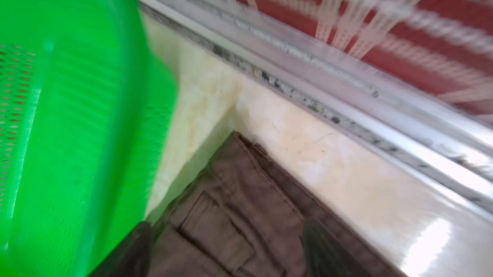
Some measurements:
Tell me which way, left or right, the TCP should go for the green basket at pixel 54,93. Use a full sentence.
With the gripper as reference, the green basket at pixel 54,93 sits to the left.

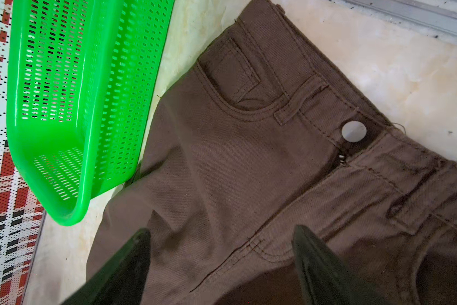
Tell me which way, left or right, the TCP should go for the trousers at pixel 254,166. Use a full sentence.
With the gripper as reference, the trousers at pixel 254,166 sits to the right.

